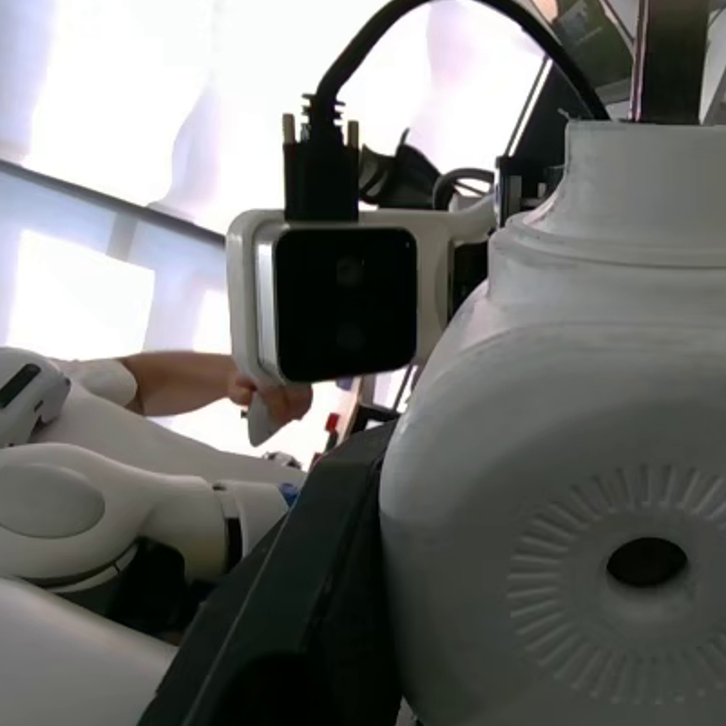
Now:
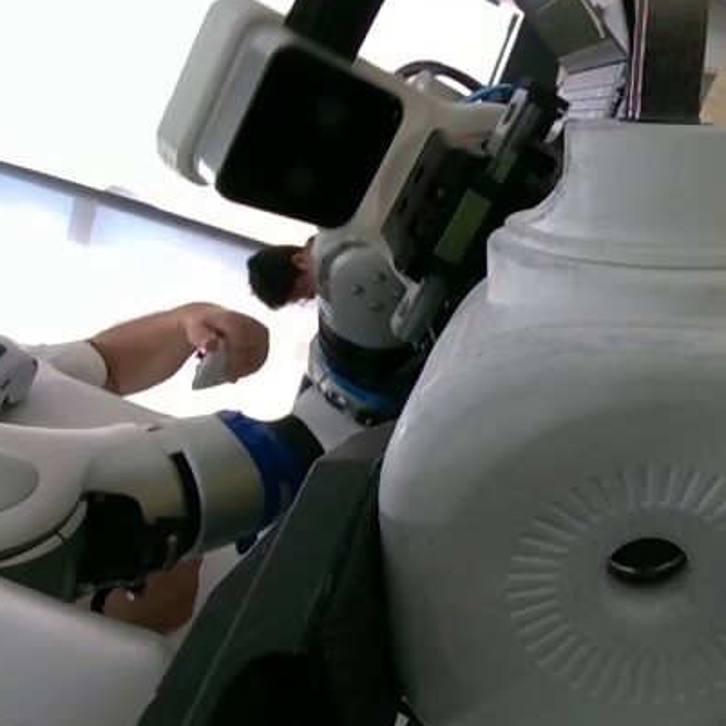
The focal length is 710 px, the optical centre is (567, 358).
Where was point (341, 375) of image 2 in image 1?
moved
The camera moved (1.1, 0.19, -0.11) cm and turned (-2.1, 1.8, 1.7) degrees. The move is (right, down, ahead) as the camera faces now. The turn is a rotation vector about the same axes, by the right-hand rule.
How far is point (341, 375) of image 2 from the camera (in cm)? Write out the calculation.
Match in image 1: it moved, so can't triangulate
Estimated depth ≈ 30.5 cm
